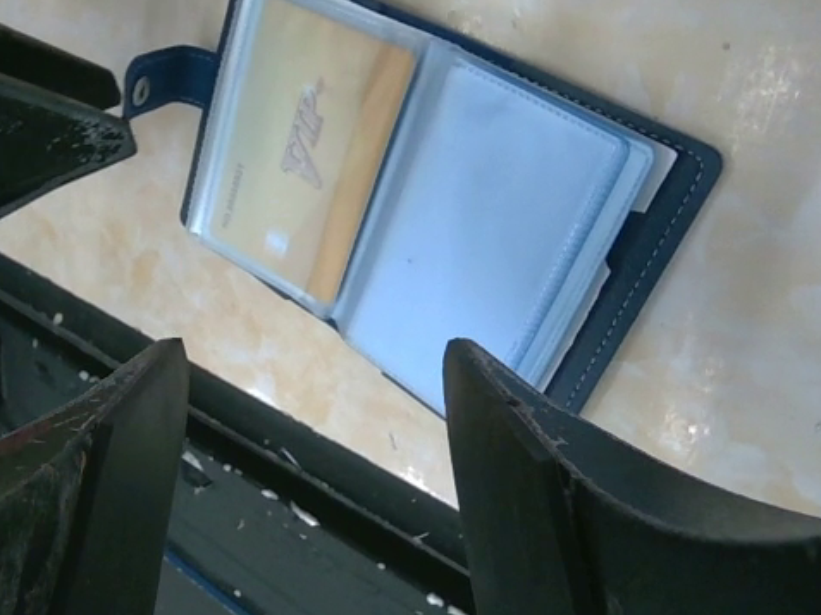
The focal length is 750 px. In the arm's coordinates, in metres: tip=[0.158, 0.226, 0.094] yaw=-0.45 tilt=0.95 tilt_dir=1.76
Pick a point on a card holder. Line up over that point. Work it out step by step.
Card holder: at (438, 193)
Spot straight below the gripper: (489, 293)
Offset right in the image ≈ -0.016 m
Offset up in the image ≈ 0.027 m
Image right, in the arm's axes = (cos(yaw), sin(yaw)) = (cos(-0.45), sin(-0.45)) = (0.900, -0.435)
Image up, in the arm's axes = (-sin(yaw), cos(yaw)) = (0.435, 0.900)
Move = offset right * image right + offset up * image up = -0.016 * (0.900, -0.435) + 0.027 * (0.435, 0.900) = (-0.003, 0.031) m
Goal = tip + move = (0.158, 0.226) + (-0.003, 0.031) = (0.155, 0.257) m
Length of the move = sqrt((-0.003)^2 + 0.031^2) = 0.031 m
Lined up before moving (within 0.02 m)? 0.031 >= 0.02, so no
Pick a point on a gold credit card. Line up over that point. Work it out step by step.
Gold credit card: at (326, 76)
Spot straight below the gripper: (489, 293)
Offset right in the image ≈ -0.054 m
Offset up in the image ≈ 0.061 m
Image right, in the arm's axes = (cos(yaw), sin(yaw)) = (cos(-0.45), sin(-0.45)) = (0.900, -0.435)
Image up, in the arm's axes = (-sin(yaw), cos(yaw)) = (0.435, 0.900)
Move = offset right * image right + offset up * image up = -0.054 * (0.900, -0.435) + 0.061 * (0.435, 0.900) = (-0.022, 0.078) m
Goal = tip + move = (0.158, 0.226) + (-0.022, 0.078) = (0.136, 0.304) m
Length of the move = sqrt((-0.022)^2 + 0.078^2) = 0.081 m
Lined up before moving (within 0.02 m)? 0.081 >= 0.02, so no
